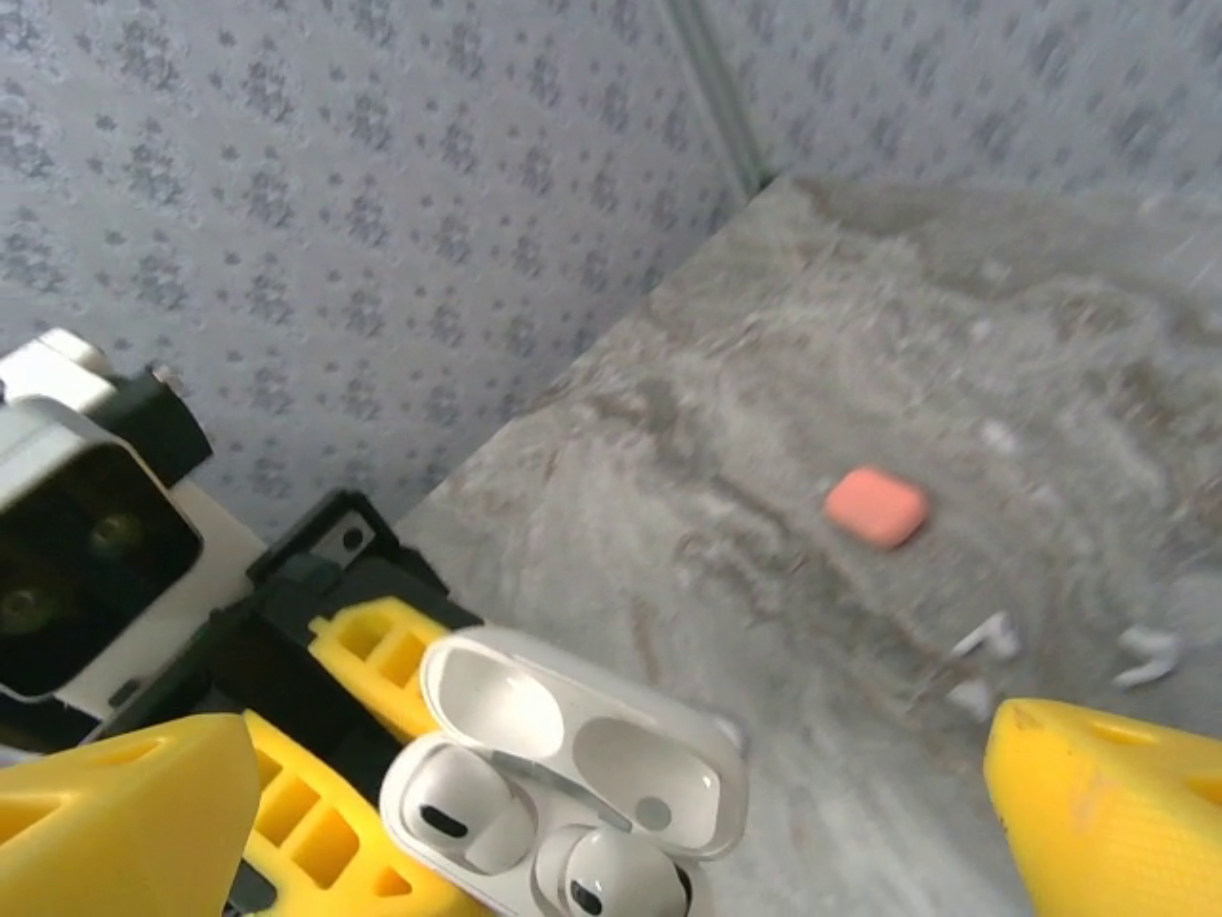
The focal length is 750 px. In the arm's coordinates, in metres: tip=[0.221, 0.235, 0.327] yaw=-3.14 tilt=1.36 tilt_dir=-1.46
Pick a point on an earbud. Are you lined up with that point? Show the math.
Earbud: at (592, 870)
Spot straight below the gripper: (711, 836)
Error right in the picture ~ -0.017 m
Error up in the picture ~ -0.003 m
Picture right, in the arm's axes = (cos(yaw), sin(yaw)) = (cos(-3.14), sin(-3.14)) = (-1.000, -0.002)
Picture up, in the arm's axes = (-sin(yaw), cos(yaw)) = (0.002, -1.000)
Move = error right * picture right + error up * picture up = -0.017 * (-1.000, -0.002) + (-0.003) * (0.002, -1.000) = (0.017, 0.003) m
Goal = tip + move = (0.221, 0.235) + (0.017, 0.003) = (0.238, 0.238) m
Distance to move = sqrt(0.017**2 + 0.003**2) = 0.017 m
Lined up (within 0.02 m)? 0.017 < 0.02, so yes
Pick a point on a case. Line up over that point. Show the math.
Case: at (600, 749)
Spot straight below the gripper: (711, 836)
Error right in the picture ~ -0.014 m
Error up in the picture ~ 0.014 m
Picture right, in the arm's axes = (cos(yaw), sin(yaw)) = (cos(-3.14), sin(-3.14)) = (-1.000, -0.002)
Picture up, in the arm's axes = (-sin(yaw), cos(yaw)) = (0.002, -1.000)
Move = error right * picture right + error up * picture up = -0.014 * (-1.000, -0.002) + 0.014 * (0.002, -1.000) = (0.014, -0.014) m
Goal = tip + move = (0.221, 0.235) + (0.014, -0.014) = (0.235, 0.221) m
Distance to move = sqrt(0.014**2 + (-0.014)**2) = 0.01980 m
Lined up before the move (within 0.02 m)? 0.01980 < 0.02, so yes
